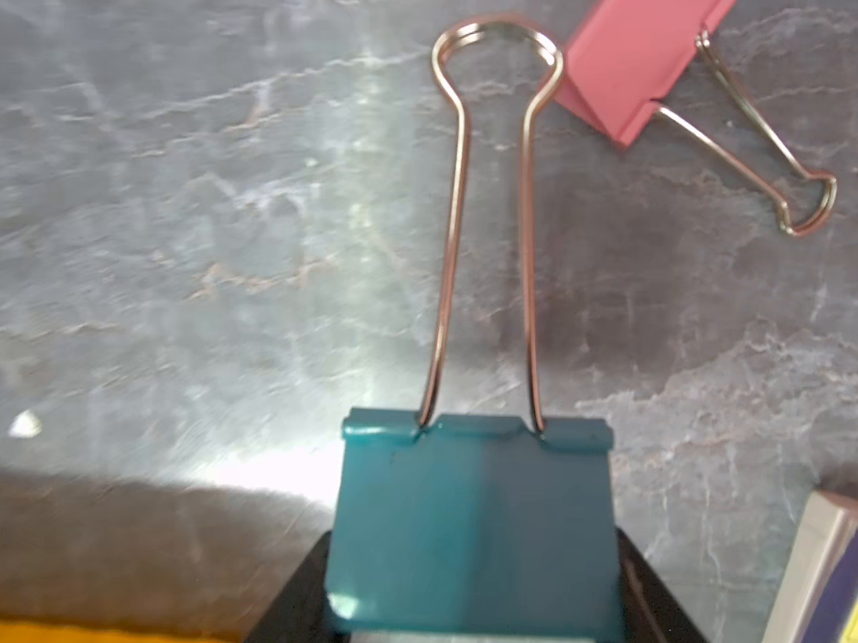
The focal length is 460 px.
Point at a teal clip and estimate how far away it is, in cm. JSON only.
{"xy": [474, 523], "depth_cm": 8.3}
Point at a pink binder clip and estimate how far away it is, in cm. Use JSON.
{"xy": [659, 11], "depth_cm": 12.5}
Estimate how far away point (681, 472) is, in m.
0.160
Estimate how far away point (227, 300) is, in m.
0.153
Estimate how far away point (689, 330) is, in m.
0.153
